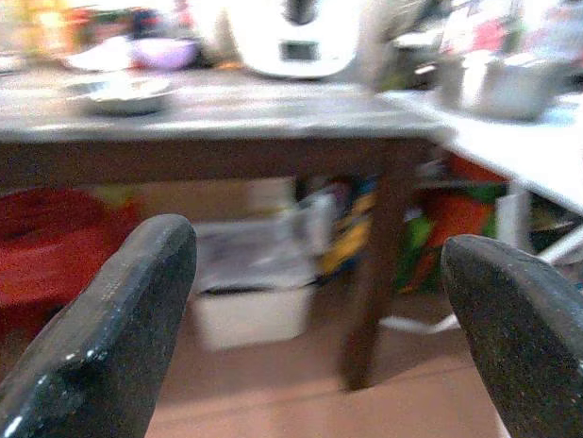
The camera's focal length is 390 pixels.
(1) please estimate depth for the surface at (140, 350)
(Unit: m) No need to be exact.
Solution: 0.07 m.
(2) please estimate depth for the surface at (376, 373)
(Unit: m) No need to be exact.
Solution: 1.03 m.
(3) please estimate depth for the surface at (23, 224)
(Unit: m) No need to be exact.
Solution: 0.81 m.
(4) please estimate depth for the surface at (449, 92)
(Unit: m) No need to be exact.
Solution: 0.72 m.
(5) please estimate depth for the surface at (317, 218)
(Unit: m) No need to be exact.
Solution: 1.11 m.
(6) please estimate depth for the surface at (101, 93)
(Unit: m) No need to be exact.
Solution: 0.57 m.
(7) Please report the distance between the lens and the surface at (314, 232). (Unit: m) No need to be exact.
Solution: 1.13 m.
